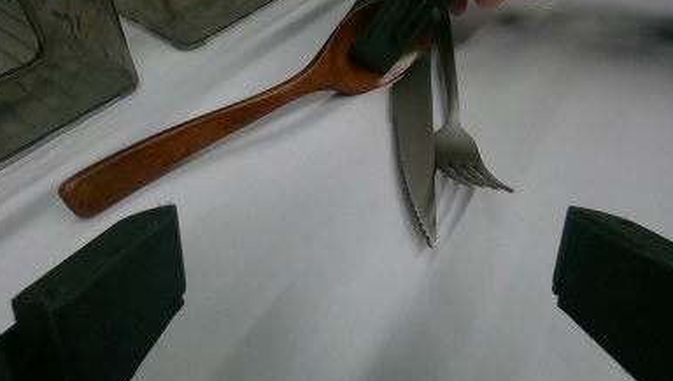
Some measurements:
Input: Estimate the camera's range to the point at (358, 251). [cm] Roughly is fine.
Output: 15
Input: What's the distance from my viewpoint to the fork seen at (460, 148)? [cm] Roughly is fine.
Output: 18
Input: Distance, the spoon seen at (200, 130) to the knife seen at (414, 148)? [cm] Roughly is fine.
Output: 10
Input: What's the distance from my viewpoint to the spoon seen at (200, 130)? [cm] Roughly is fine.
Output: 16
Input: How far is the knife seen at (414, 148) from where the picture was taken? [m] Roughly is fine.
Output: 0.18
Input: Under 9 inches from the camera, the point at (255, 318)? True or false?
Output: true
